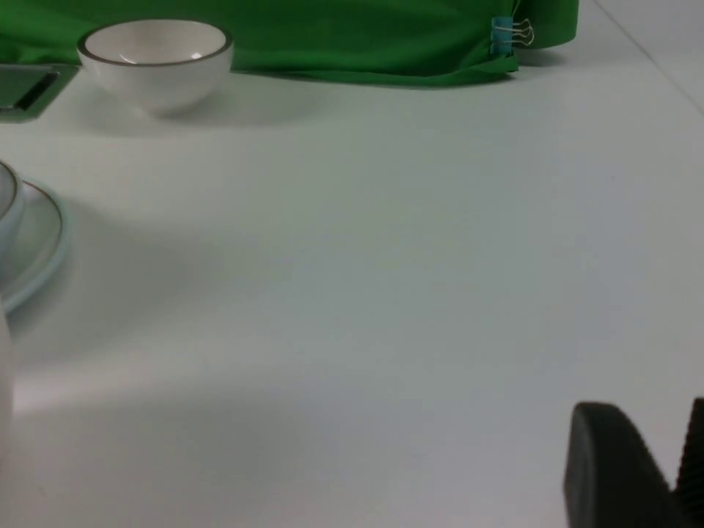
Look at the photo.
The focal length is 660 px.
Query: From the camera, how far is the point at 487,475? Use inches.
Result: 10.6 inches
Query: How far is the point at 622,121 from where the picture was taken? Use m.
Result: 0.576 metres
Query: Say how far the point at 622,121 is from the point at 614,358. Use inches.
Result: 12.7 inches
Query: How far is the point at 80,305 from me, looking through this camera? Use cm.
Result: 35.9 centimetres
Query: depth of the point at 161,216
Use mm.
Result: 432 millimetres
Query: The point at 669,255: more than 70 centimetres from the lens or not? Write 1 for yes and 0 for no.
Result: 0
